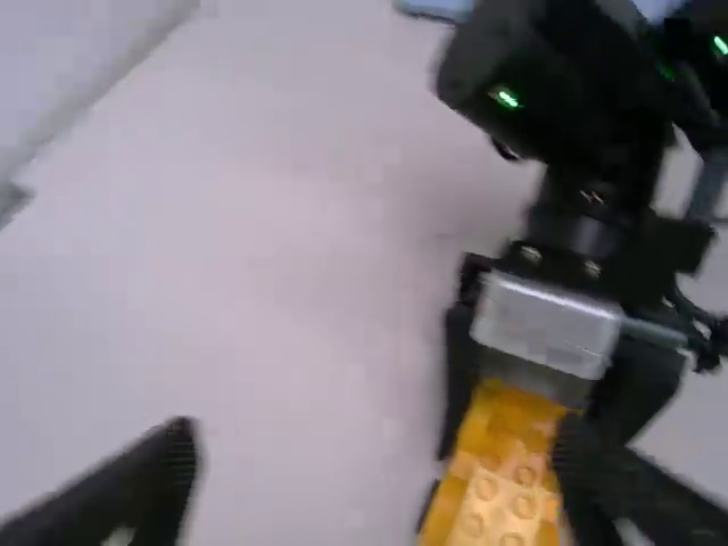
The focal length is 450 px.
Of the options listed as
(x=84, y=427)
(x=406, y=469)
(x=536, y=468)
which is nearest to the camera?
(x=536, y=468)

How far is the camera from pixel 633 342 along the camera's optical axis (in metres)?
0.18

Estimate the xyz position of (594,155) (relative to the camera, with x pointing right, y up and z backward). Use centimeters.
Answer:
(9.5, 5.2, -18.9)

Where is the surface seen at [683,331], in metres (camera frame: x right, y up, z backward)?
(0.127, -0.022, -0.181)

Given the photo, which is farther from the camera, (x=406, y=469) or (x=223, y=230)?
(x=223, y=230)

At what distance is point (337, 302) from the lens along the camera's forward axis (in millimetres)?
289

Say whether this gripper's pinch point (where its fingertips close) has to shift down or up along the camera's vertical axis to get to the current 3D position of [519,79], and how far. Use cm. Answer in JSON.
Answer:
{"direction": "up", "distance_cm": 10.8}

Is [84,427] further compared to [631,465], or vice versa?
[84,427]

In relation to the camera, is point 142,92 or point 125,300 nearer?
point 125,300

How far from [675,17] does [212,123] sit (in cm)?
33.7

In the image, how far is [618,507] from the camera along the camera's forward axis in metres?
0.07

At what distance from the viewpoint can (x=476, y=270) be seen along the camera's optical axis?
21.3cm

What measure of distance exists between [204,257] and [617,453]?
29.2 cm

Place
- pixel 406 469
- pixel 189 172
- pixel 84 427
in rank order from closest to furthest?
pixel 406 469 → pixel 84 427 → pixel 189 172

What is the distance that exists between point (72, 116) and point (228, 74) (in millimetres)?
152

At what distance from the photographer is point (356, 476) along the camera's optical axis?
23.6cm

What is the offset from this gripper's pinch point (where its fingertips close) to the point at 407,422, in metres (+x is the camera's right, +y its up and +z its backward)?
(0.019, -0.047, -0.153)

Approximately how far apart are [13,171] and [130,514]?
442mm

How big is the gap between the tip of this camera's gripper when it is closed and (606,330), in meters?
0.10

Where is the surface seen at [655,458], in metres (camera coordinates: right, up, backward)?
(0.148, -0.096, -0.231)

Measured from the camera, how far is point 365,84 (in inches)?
15.69

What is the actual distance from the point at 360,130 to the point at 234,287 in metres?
0.17

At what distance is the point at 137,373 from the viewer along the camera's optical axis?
0.27 meters

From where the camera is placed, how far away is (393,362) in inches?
10.49

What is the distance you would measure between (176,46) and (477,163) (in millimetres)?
336

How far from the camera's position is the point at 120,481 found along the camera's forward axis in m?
0.06

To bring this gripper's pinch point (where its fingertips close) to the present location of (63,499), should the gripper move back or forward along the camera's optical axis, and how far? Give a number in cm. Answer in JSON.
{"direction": "back", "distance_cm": 3.7}
